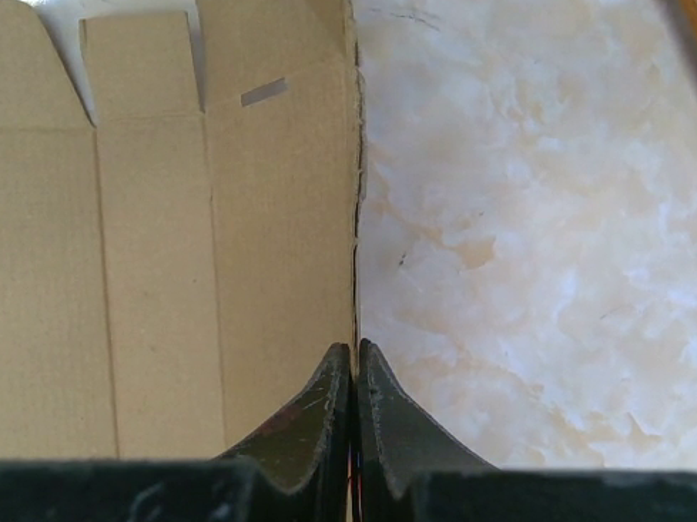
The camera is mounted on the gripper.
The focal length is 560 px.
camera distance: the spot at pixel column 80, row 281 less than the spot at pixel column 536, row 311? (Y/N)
Y.
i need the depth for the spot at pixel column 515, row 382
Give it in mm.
278 mm.
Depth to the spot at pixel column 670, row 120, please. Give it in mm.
287 mm.
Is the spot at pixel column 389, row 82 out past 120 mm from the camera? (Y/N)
Y.
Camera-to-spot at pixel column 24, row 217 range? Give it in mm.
229 mm.
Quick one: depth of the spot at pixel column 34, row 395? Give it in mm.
233 mm.
